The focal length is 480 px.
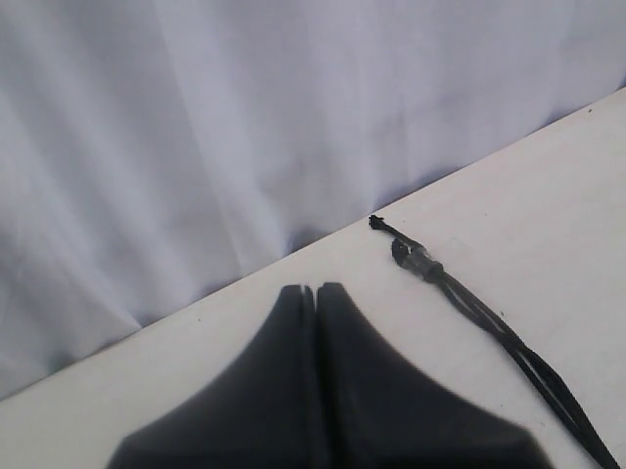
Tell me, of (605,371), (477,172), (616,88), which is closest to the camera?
(605,371)

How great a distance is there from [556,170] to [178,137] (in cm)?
48.6

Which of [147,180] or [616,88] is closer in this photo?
[147,180]

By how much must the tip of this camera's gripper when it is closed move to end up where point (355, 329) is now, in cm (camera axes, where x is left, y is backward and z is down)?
(-0.7, 2.9, -1.0)

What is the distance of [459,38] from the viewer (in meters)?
0.563

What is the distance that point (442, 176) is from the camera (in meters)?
0.683

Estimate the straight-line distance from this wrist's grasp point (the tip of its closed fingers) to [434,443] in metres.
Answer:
0.068

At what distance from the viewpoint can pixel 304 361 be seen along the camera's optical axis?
0.082 meters

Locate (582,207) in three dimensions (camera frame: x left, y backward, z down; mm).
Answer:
(-324, -581, -6)

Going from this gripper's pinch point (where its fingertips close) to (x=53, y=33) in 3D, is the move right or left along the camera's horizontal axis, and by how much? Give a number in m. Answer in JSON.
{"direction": "left", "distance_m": 0.202}

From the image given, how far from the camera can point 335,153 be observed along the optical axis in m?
0.569

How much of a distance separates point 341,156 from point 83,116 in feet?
0.924

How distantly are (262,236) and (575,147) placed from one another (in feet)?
1.483

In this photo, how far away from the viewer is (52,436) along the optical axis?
18.80 inches

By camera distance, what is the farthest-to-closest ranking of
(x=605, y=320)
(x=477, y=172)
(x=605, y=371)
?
(x=477, y=172), (x=605, y=320), (x=605, y=371)

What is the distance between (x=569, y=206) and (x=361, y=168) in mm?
254

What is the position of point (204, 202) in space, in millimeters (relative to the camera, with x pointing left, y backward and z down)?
(114, -519, -11)

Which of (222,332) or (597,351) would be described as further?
(222,332)

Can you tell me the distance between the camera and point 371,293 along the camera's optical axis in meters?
0.539

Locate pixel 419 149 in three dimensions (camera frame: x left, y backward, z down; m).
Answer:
(-0.142, -0.633, -0.084)

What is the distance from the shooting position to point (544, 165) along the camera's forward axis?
0.656 m

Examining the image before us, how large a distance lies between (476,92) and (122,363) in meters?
0.536

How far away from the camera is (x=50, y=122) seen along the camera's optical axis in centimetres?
41.1

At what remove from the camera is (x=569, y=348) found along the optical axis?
444 millimetres

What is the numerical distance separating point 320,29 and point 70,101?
238 millimetres

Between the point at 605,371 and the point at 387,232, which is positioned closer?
the point at 605,371

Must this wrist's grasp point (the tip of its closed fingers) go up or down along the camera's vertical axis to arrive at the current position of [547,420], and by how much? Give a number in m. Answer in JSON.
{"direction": "down", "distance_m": 0.139}
